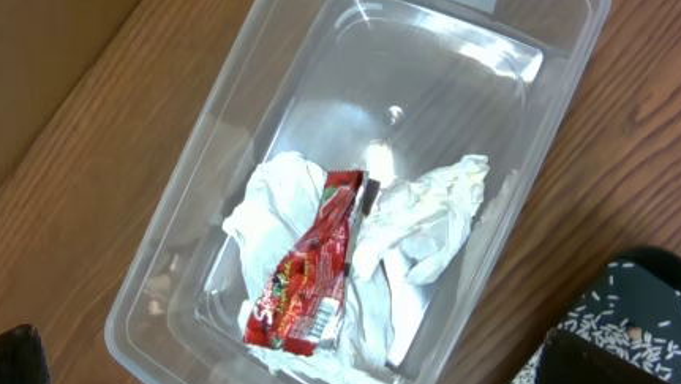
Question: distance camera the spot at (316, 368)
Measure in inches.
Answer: About 15 in.

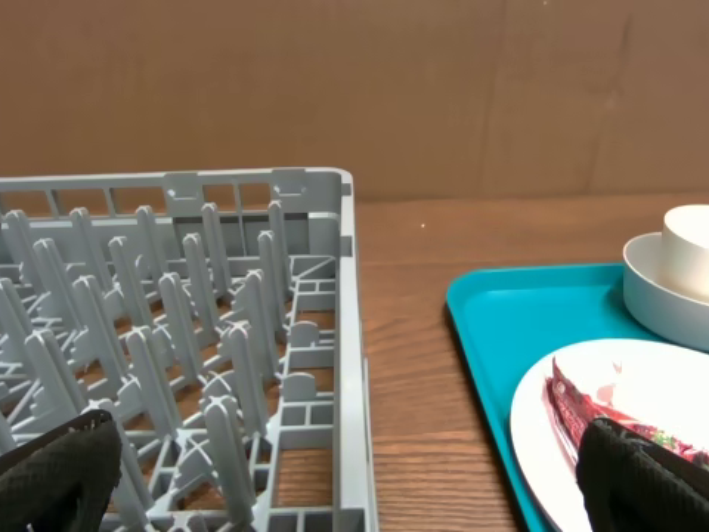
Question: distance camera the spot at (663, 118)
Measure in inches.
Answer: About 23 in.

